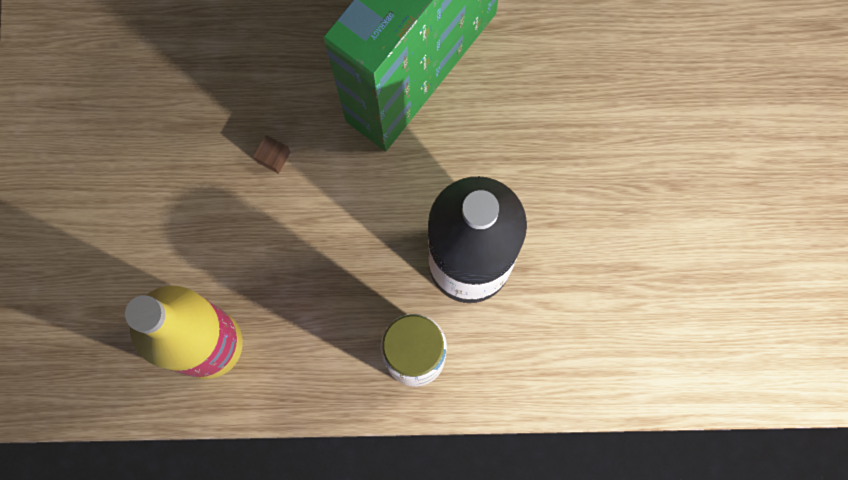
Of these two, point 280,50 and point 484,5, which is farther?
point 280,50

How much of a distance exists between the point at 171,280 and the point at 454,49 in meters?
0.39

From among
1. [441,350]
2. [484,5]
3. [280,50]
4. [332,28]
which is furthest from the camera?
[280,50]

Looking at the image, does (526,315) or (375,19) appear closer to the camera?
(375,19)

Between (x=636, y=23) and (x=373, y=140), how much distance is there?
1.046 ft

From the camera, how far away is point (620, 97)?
138.6cm

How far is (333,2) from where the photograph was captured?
1406 mm

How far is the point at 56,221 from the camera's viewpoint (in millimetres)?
1368

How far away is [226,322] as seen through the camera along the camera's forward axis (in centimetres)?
125.3

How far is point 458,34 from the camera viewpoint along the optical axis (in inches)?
50.98

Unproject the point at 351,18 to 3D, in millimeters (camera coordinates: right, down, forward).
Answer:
(-63, -192, 1100)

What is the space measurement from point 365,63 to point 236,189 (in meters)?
0.33

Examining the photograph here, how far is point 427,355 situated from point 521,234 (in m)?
0.16

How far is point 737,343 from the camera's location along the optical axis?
1.34 metres

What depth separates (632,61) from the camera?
139.3cm

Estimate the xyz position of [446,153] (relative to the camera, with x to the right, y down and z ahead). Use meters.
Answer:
(0.024, -0.094, 1.377)

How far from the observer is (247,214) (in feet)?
4.49

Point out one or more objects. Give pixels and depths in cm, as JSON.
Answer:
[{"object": "jar", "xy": [413, 349], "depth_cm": 119.4}]
